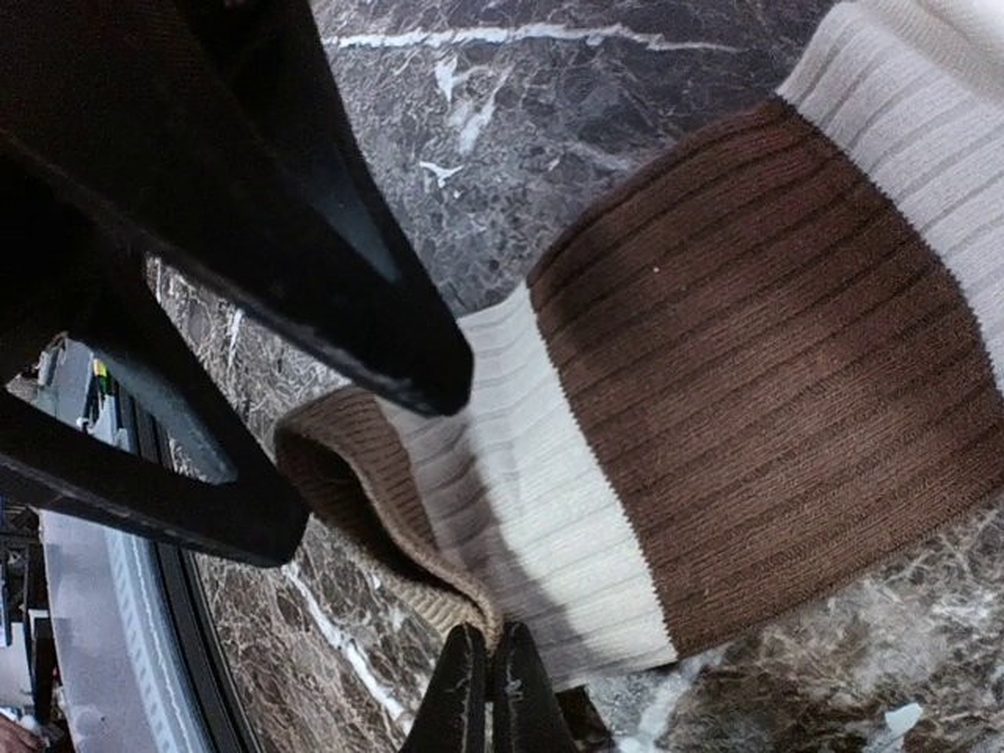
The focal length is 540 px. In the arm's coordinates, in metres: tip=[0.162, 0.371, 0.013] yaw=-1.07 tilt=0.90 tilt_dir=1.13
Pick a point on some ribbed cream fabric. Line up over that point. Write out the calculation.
Ribbed cream fabric: at (898, 77)
Going straight down, the gripper lands at: (506, 644)
Gap right in the picture ≈ 0.087 m
Gap up in the picture ≈ 0.088 m
Picture right, in the arm's axes = (cos(yaw), sin(yaw)) = (cos(-1.07), sin(-1.07)) = (0.480, -0.877)
Picture up, in the arm's axes = (-sin(yaw), cos(yaw)) = (0.877, 0.480)
Move = gap right × picture right + gap up × picture up = 0.087 × (0.480, -0.877) + 0.088 × (0.877, 0.480) = (0.119, -0.034) m
New position = tip + move = (0.162, 0.371) + (0.119, -0.034) = (0.281, 0.337) m
Length of the move = √(0.119² + (-0.034)²) = 0.124 m
Lined up before moving (within 0.02 m)? 0.124 ≥ 0.02, so no
